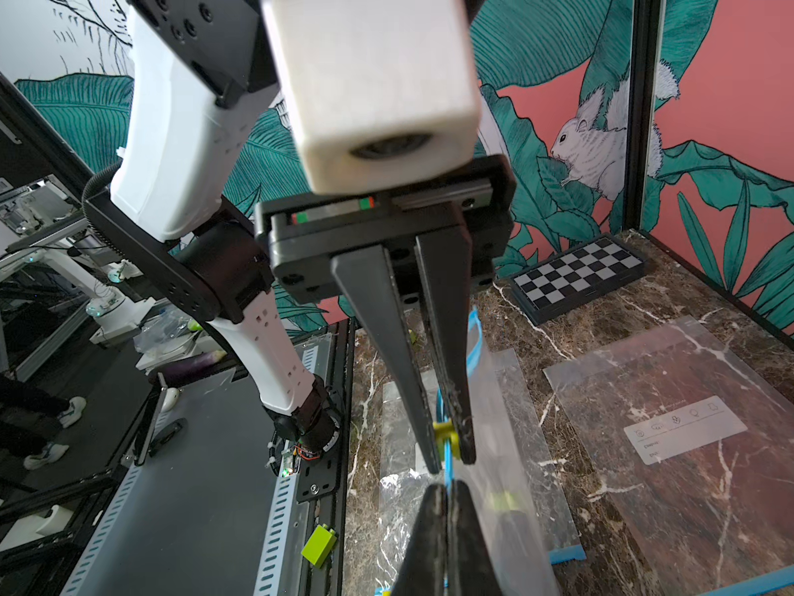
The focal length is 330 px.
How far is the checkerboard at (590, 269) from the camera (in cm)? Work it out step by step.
Actual size ≈ 24.6 cm
Endpoints: (519, 303), (630, 250)
Apparent size = √((630 - 519)² + (303 - 250)²) = 123 px
Distance = focal length · actual size / apparent size = 330 · 24.6 / 123 = 66.0 cm
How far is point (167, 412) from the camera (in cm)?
79.0
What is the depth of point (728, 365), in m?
0.498
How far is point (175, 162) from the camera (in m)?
0.242
